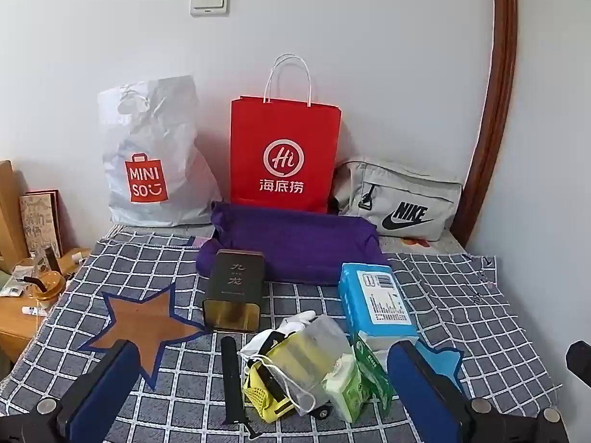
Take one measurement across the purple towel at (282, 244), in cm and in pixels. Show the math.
Physical size ~ 34.1 cm
Edge pixels: (211, 239), (381, 252)
Size in the image = sqrt((381 - 211)**2 + (252 - 239)**2) = 170 px
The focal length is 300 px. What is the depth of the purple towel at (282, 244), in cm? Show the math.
Distance = focal length * physical size / size in the image = 300 * 34.1 / 170 = 60.2 cm
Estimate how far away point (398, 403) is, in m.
0.328
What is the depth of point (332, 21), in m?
0.514
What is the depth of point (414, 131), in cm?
66.8
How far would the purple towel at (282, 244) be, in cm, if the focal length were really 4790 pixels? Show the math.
Distance = focal length * physical size / size in the image = 4790 * 34.1 / 170 = 960.8 cm
